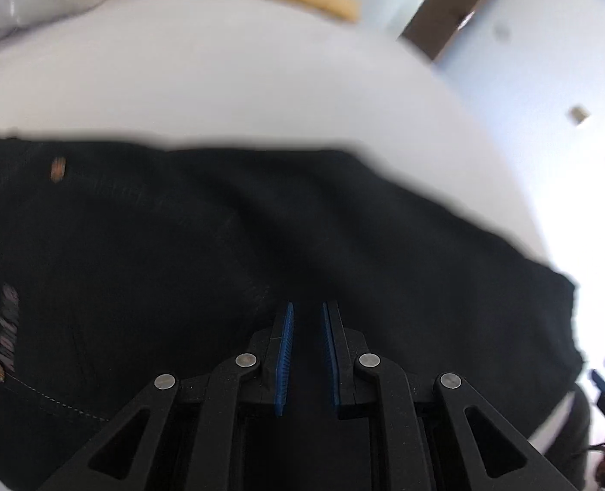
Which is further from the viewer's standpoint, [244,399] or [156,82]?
[156,82]

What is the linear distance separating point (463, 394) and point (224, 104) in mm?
274

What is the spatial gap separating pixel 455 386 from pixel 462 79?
278.7 centimetres

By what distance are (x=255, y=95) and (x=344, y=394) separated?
0.907 feet

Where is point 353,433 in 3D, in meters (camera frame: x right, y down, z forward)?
(0.024, 0.092, 0.106)

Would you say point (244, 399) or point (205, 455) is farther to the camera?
point (244, 399)

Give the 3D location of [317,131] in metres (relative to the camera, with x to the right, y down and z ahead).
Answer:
(0.015, -0.115, 0.254)

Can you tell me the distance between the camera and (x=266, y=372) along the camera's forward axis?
0.261 feet

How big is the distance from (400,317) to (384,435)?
0.381ft

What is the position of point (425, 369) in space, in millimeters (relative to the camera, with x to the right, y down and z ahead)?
(78, 79, 146)

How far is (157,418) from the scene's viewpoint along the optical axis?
55 millimetres

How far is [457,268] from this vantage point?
19.5 centimetres

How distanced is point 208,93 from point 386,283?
0.786 feet

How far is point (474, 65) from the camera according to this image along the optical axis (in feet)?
5.502

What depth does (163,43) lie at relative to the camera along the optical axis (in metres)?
0.255

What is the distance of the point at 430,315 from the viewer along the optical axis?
0.553 feet

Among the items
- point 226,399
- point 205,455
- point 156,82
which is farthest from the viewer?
point 156,82

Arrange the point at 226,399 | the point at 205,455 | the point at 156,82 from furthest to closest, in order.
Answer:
the point at 156,82 → the point at 226,399 → the point at 205,455

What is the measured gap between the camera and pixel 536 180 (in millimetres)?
1133

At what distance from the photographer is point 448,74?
201.0 centimetres

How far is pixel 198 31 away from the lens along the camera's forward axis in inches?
11.74

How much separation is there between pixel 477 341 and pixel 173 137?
0.961ft

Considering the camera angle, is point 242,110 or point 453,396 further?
point 242,110
